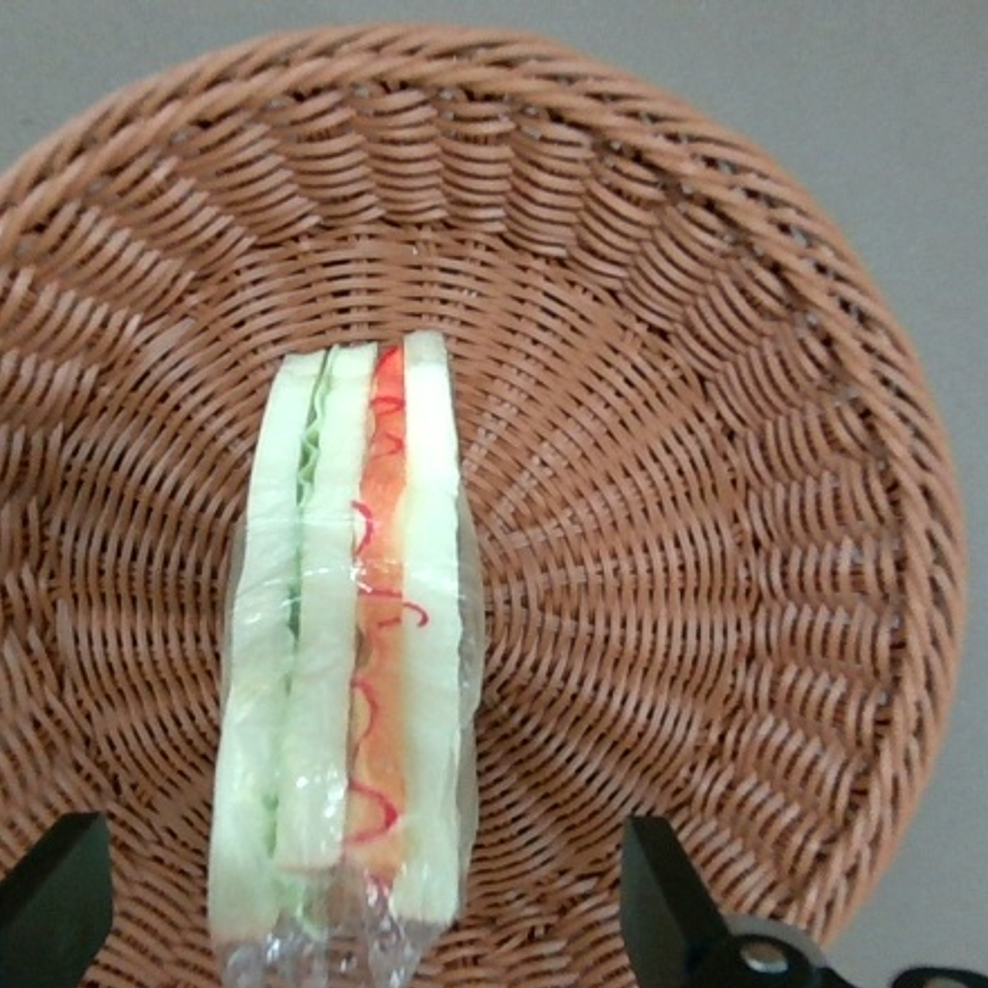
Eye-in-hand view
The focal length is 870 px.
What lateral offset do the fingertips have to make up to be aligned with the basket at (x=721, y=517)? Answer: 9.8 cm right
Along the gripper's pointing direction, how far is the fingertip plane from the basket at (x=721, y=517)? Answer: around 10.7 cm
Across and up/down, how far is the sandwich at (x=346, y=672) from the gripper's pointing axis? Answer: 0.6 cm left; 2.5 cm up
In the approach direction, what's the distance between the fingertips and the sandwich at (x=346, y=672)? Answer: around 1.7 cm
